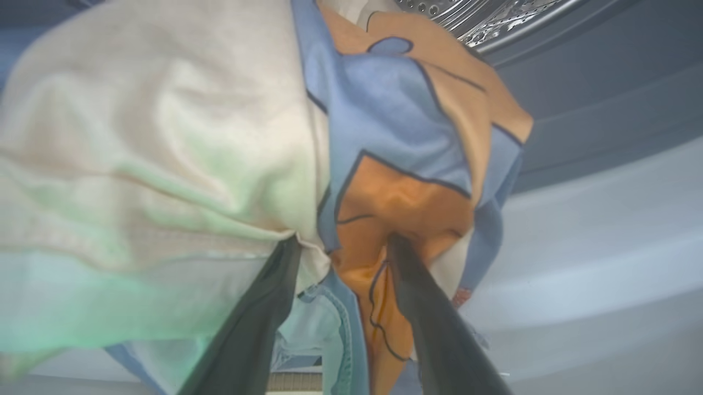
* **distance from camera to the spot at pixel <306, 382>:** 0.188 m
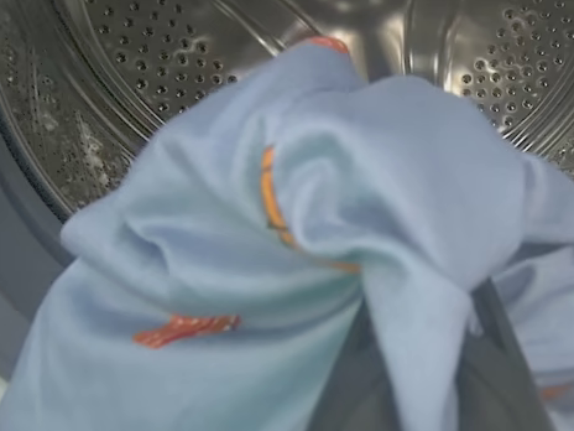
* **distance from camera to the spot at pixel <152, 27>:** 0.523 m
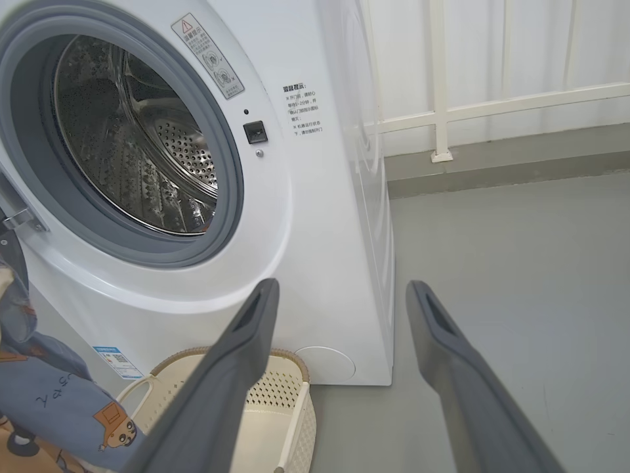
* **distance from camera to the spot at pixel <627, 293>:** 0.548 m
